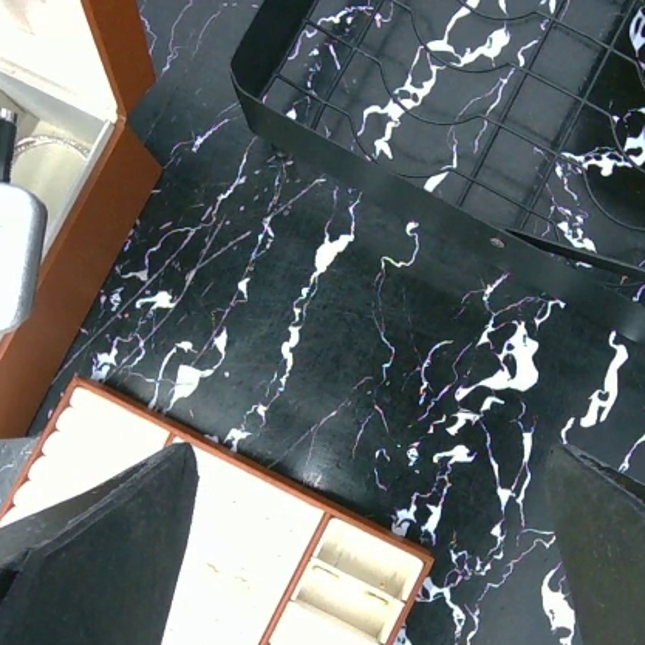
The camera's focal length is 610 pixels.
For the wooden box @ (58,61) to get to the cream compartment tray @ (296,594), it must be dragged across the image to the right.
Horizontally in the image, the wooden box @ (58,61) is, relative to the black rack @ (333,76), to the left.
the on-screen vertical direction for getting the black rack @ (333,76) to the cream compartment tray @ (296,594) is down
